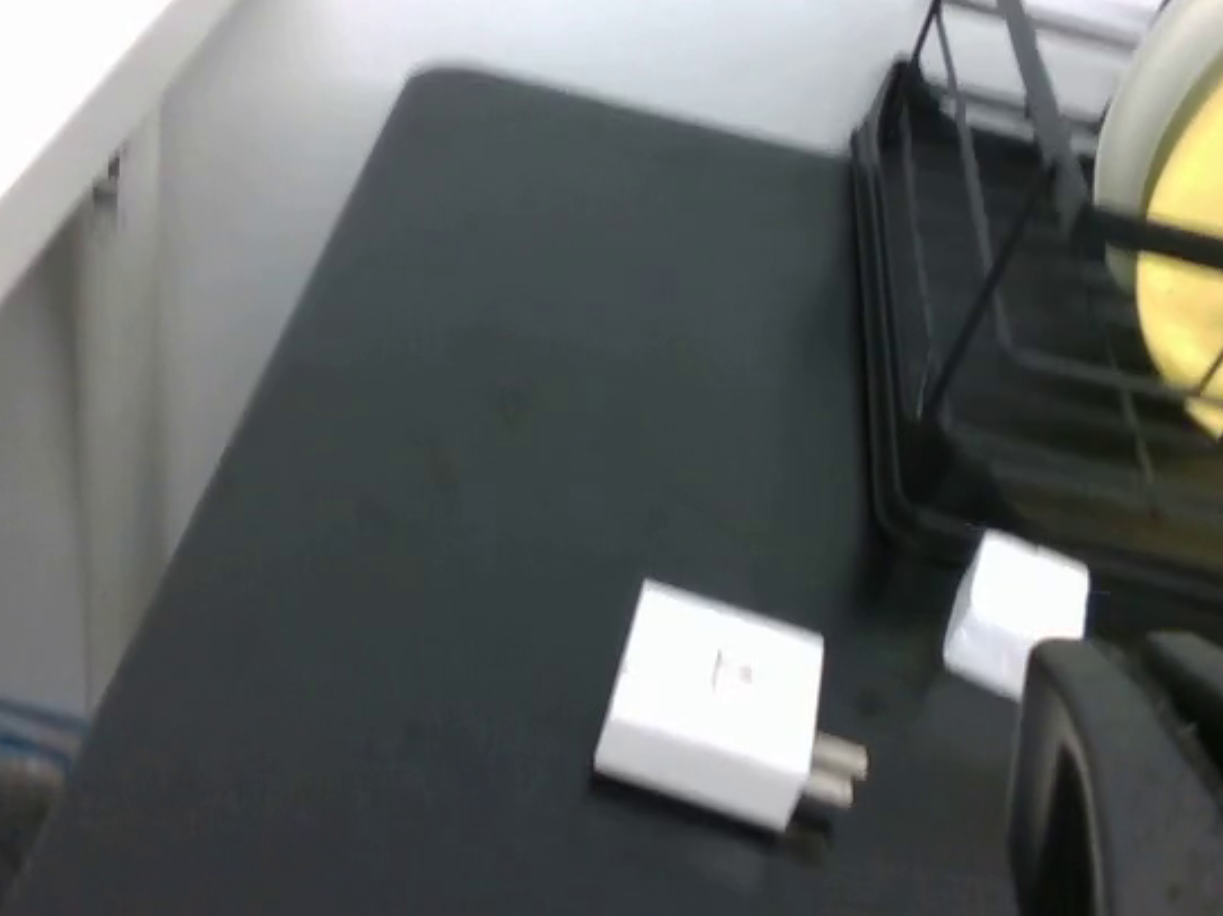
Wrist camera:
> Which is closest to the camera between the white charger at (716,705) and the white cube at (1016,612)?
The white charger
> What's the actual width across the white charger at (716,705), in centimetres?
7 cm
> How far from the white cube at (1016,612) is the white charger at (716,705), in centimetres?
11 cm
